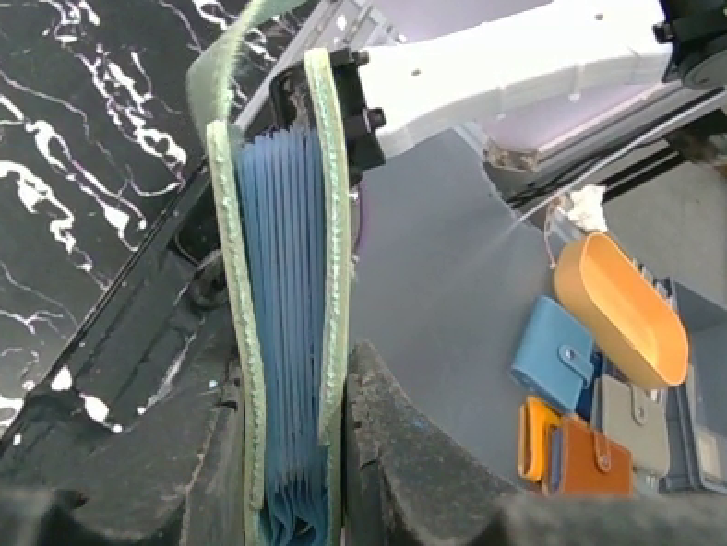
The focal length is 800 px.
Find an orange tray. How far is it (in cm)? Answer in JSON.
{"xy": [607, 296], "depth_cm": 84.5}
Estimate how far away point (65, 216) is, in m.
0.539
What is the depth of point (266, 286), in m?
0.113
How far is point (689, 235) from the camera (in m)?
2.989
